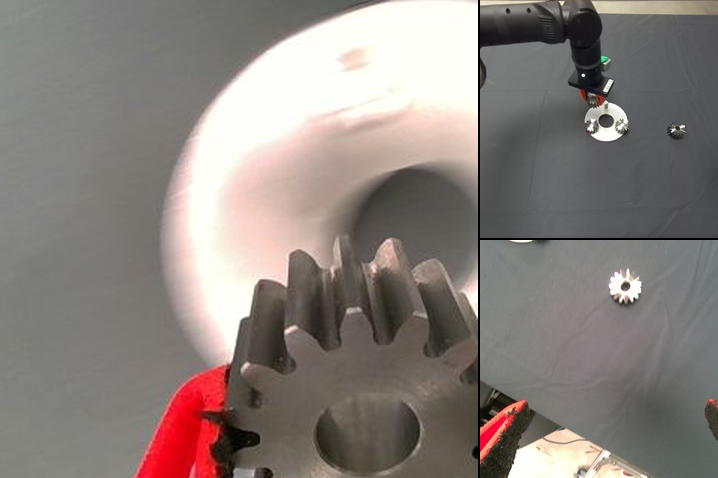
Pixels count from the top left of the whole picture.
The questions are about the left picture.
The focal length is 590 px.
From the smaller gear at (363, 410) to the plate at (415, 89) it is 9.7 centimeters.
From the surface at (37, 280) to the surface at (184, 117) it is 6.7 centimeters.
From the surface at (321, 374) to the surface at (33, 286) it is 12.6 centimeters.
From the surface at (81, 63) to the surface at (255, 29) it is 4.6 centimeters.
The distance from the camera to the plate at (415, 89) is 15.2 centimeters.
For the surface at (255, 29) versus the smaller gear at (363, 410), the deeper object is the surface at (255, 29).
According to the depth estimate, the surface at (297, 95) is 15.3 centimeters from the camera.
